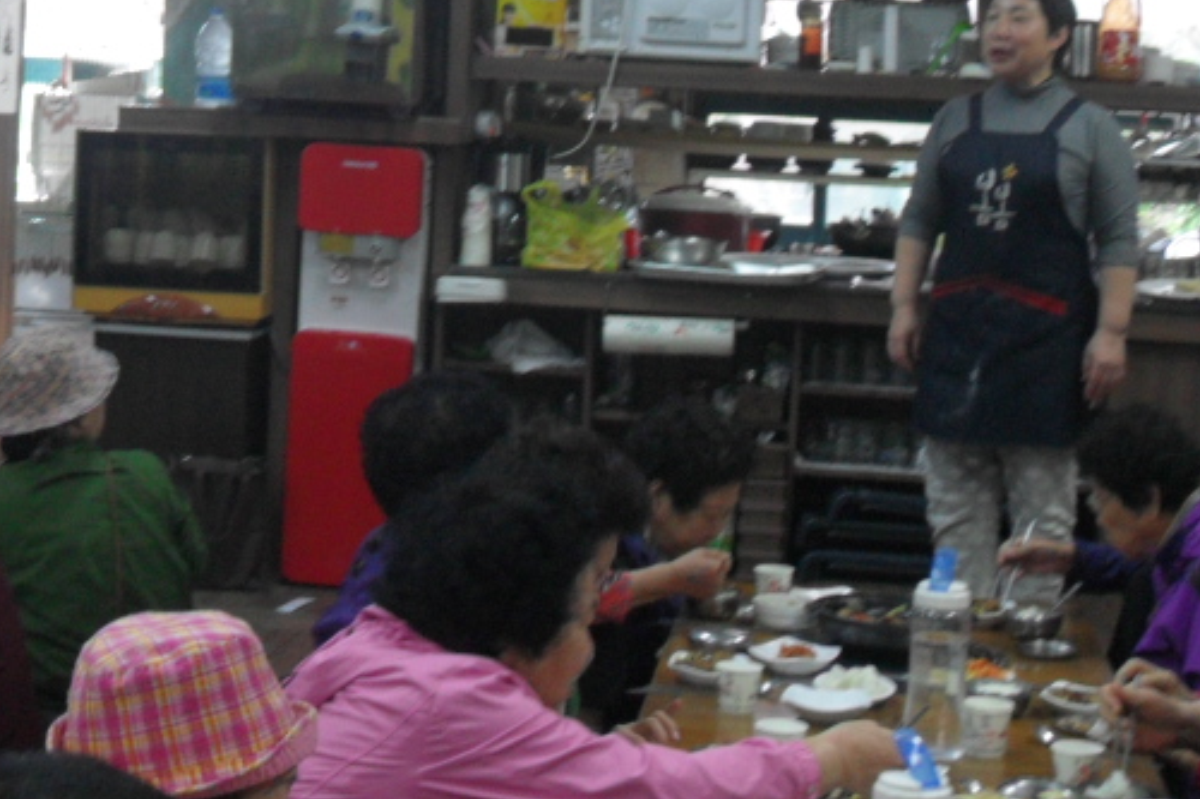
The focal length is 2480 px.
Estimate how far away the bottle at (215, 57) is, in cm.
686.4
